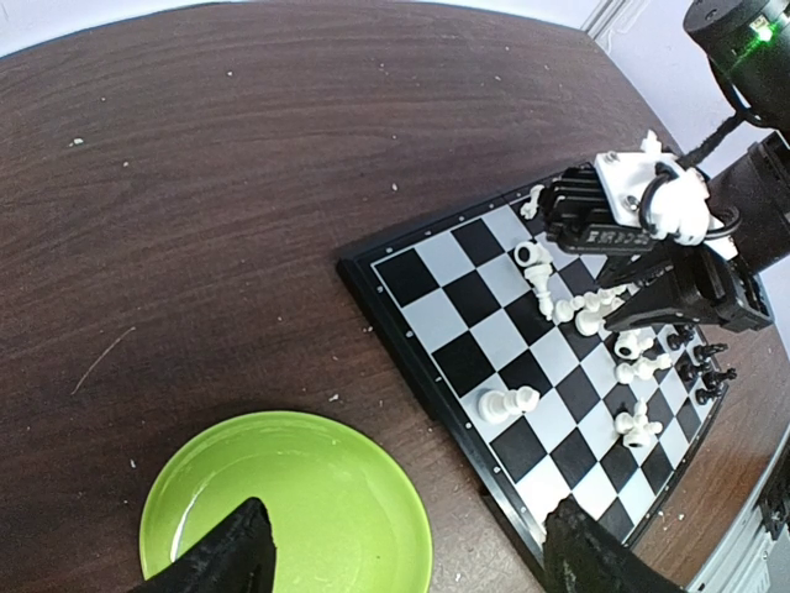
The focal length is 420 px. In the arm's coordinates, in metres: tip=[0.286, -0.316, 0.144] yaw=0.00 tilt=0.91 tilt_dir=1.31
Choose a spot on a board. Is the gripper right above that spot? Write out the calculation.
Board: at (446, 297)
Where the gripper would land: (334, 503)
Offset right in the picture ≈ 0.060 m
Offset up in the picture ≈ 0.124 m
Picture right, in the arm's axes = (cos(yaw), sin(yaw)) = (cos(0.00), sin(0.00)) = (1.000, 0.000)
Picture up, in the arm's axes = (-sin(yaw), cos(yaw)) = (0.000, 1.000)
Move = offset right × picture right + offset up × picture up = 0.060 × (1.000, 0.000) + 0.124 × (0.000, 1.000) = (0.060, 0.124) m
Target = tip + move = (0.286, -0.316) + (0.060, 0.124) = (0.346, -0.192) m
Distance to move = √(0.060² + 0.124²) = 0.138 m
Lined up (within 0.02 m)? 0.138 ≥ 0.02, so no
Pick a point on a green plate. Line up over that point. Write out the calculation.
Green plate: at (347, 512)
Where the gripper would land: (334, 503)
Offset right in the picture ≈ 0.007 m
Offset up in the picture ≈ -0.005 m
Picture right, in the arm's axes = (cos(yaw), sin(yaw)) = (cos(0.00), sin(0.00)) = (1.000, 0.000)
Picture up, in the arm's axes = (-sin(yaw), cos(yaw)) = (0.000, 1.000)
Move = offset right × picture right + offset up × picture up = 0.007 × (1.000, 0.000) + (-0.005) × (0.000, 1.000) = (0.007, -0.005) m
Target = tip + move = (0.286, -0.316) + (0.007, -0.005) = (0.293, -0.321) m
Distance to move = √(0.007² + (-0.005)²) = 0.009 m
Lined up already (within 0.02 m)? 0.009 < 0.02, so yes
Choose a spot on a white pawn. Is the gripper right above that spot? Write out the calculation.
White pawn: at (498, 407)
Where the gripper would land: (334, 503)
Offset right in the picture ≈ 0.087 m
Offset up in the picture ≈ 0.055 m
Picture right, in the arm's axes = (cos(yaw), sin(yaw)) = (cos(0.00), sin(0.00)) = (1.000, 0.000)
Picture up, in the arm's axes = (-sin(yaw), cos(yaw)) = (0.000, 1.000)
Move = offset right × picture right + offset up × picture up = 0.087 × (1.000, 0.000) + 0.055 × (0.000, 1.000) = (0.087, 0.055) m
Target = tip + move = (0.286, -0.316) + (0.087, 0.055) = (0.373, -0.261) m
Distance to move = √(0.087² + 0.055²) = 0.103 m
Lined up (within 0.02 m)? 0.103 ≥ 0.02, so no
